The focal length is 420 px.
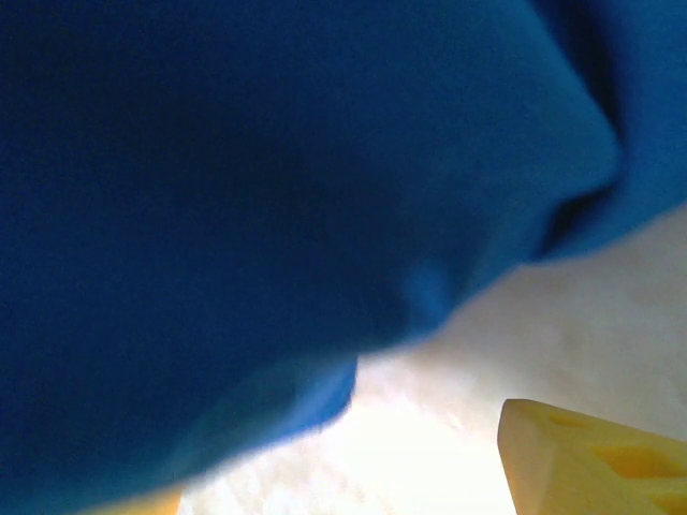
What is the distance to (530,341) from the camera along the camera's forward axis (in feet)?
0.402

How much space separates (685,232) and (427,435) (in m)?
0.093

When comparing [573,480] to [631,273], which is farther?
[631,273]

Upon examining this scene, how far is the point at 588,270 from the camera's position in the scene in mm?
115

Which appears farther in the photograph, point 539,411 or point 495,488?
point 495,488

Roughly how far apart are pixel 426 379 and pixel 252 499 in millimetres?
100

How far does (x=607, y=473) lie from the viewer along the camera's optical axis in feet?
0.201

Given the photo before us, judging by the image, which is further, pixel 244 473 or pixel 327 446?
pixel 244 473

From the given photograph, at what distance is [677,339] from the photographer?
0.339 ft

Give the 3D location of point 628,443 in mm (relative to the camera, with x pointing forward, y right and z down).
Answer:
(70, 48, 31)

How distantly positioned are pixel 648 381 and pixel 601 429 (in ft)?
0.146

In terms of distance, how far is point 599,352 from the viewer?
4.43 inches

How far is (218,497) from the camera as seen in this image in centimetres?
19.2

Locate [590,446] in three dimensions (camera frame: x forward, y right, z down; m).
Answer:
(0.069, 0.041, 0.031)

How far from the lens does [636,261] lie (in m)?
0.109

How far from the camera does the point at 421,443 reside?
0.139 m

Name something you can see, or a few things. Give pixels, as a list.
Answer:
- cloth (269, 193)

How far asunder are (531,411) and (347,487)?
0.096 m
